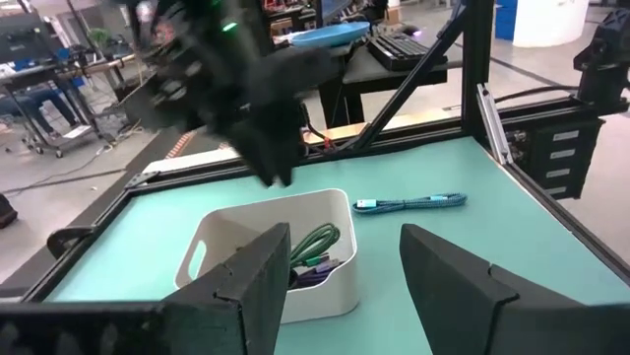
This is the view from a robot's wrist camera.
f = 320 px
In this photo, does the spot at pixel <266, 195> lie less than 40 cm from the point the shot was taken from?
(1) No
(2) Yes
(1) No

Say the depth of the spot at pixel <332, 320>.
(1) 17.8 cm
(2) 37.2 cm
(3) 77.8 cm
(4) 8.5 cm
(2) 37.2 cm

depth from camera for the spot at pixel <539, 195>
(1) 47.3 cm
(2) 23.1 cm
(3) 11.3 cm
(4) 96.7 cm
(1) 47.3 cm

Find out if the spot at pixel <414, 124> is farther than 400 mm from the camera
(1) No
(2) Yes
(2) Yes

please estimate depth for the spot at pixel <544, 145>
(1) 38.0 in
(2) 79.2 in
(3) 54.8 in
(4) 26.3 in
(4) 26.3 in

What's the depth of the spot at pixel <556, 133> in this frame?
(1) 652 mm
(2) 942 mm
(1) 652 mm

